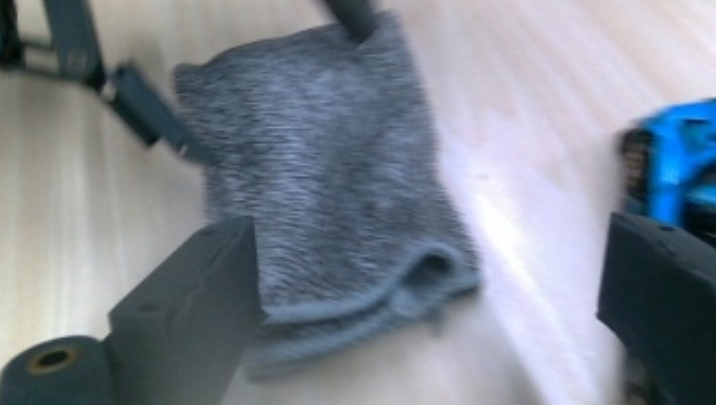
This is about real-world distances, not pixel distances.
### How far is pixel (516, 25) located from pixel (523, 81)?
About 3.7 cm.

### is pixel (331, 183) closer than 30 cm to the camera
Yes.

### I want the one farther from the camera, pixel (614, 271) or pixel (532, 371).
Pixel (532, 371).

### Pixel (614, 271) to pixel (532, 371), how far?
About 7.6 cm.

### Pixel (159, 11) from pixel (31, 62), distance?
About 14.3 cm.

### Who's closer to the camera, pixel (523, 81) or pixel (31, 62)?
Pixel (31, 62).

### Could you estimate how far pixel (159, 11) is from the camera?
About 28.6 cm.

